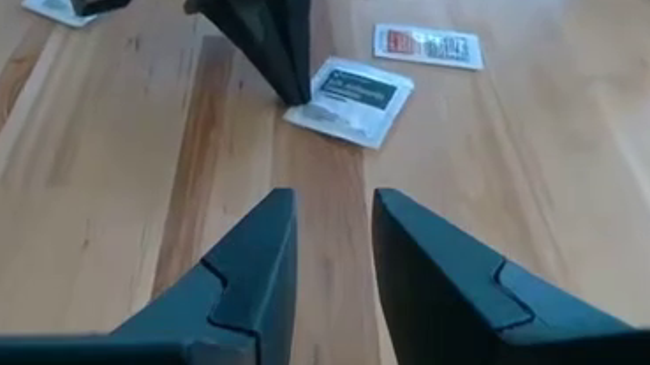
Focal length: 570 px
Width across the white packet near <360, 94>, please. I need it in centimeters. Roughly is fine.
5
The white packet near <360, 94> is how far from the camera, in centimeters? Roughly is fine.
31
